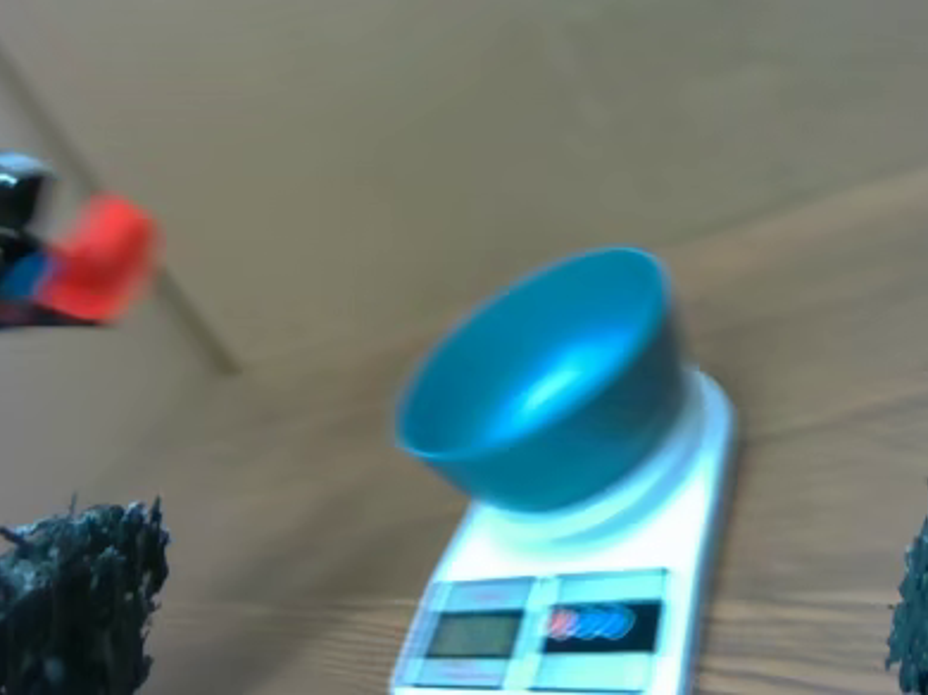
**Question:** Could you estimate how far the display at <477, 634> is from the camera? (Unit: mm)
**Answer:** Approximately 374 mm

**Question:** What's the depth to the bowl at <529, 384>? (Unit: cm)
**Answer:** Approximately 48.8 cm

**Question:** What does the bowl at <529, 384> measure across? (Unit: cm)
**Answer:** Approximately 13.6 cm

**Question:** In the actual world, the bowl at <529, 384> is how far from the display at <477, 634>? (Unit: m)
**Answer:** Approximately 0.156 m

